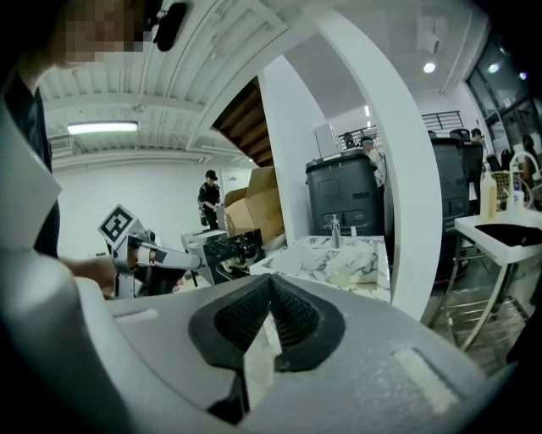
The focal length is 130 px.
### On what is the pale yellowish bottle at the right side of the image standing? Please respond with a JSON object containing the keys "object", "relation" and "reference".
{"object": "pale yellowish bottle", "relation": "on", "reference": "white table"}

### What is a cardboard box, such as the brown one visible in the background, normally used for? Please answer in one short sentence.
It is normally used for storing or transporting goods.

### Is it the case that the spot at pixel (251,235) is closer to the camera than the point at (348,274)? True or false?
false

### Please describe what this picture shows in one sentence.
A wide-angle view from a gripper with dark jaws shows a white-walled indoor workspace with several people, a cardboard box, large dark containers and a marble-patterned surface.

